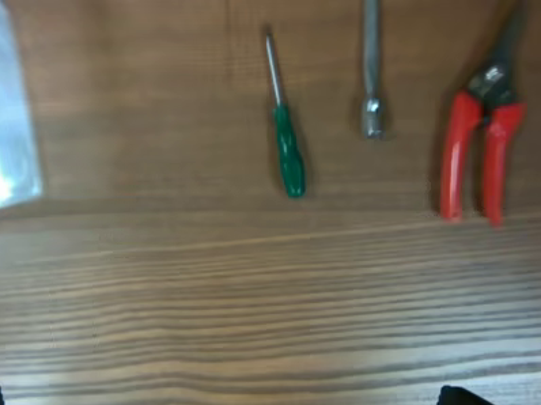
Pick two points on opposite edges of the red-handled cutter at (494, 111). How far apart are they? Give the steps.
Actual size ~ 5.3 cm
Edge pixels: (453, 104), (522, 117)
Size in the image = sqrt((522 - 453)**2 + (117 - 104)**2) = 70 px
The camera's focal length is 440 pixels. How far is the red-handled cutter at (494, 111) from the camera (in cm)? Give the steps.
Depth = focal length * actual size / size in the image = 440 * 5.3 / 70 = 33.3 cm
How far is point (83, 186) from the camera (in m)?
0.373
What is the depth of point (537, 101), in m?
0.347
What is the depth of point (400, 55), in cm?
34.7
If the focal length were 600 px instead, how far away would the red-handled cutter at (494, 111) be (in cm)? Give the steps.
Depth = focal length * actual size / size in the image = 600 * 5.3 / 70 = 45.4 cm
